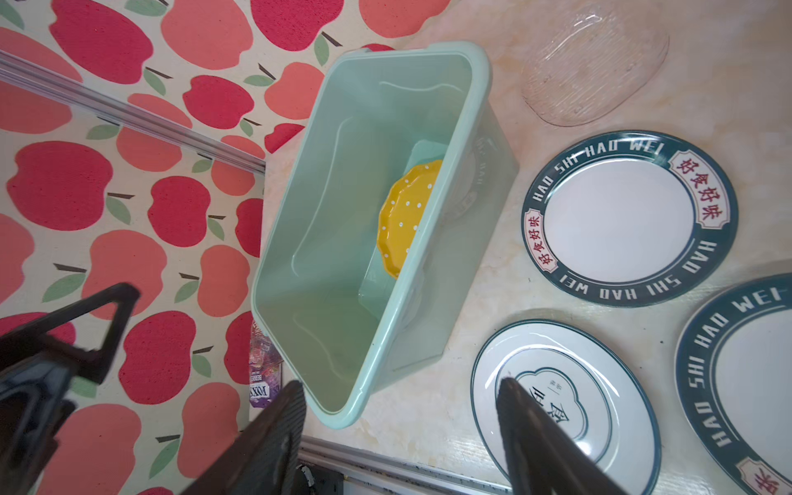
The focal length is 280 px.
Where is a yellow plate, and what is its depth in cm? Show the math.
Position in the image: (400, 213)
Opposite edges: (383, 261), (420, 164)
Size in pixels = sqrt((420 - 383)^2 + (261 - 164)^2) = 104 px
Actual size: about 16.9 cm
Distance = focal length * actual size / size in pixels = 280 * 16.9 / 104 = 45.5 cm
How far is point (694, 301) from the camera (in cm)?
26.3
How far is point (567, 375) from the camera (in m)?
0.31
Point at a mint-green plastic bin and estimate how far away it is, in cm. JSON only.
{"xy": [359, 327], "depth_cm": 44.7}
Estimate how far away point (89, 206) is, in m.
0.60
